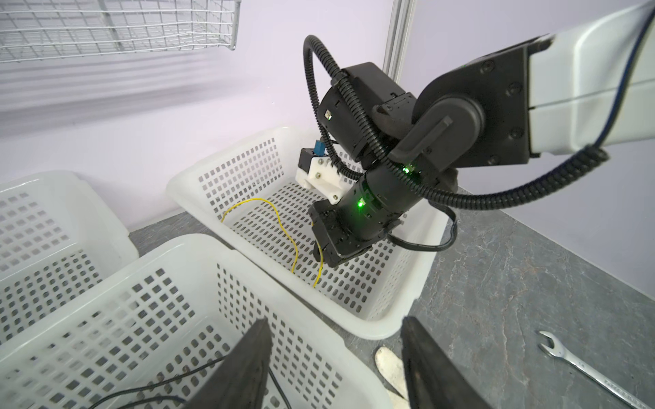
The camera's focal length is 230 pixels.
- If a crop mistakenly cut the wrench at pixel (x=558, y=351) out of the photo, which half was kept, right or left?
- Left
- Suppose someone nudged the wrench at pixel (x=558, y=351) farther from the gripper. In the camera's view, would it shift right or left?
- Right
